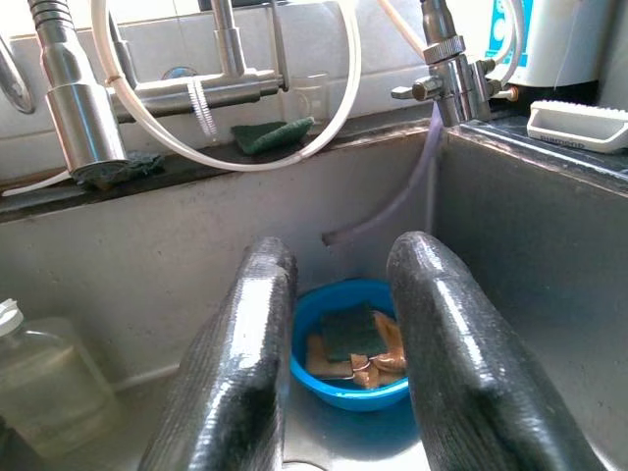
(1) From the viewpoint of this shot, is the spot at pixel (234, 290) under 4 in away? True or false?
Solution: true
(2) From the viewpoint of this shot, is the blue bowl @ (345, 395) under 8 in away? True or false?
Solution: false
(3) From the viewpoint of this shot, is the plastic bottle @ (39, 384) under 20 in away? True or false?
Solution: true
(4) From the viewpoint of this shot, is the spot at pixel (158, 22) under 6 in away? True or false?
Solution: false
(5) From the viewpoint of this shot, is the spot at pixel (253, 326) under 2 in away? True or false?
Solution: false
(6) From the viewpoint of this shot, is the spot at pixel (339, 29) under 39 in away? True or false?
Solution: true
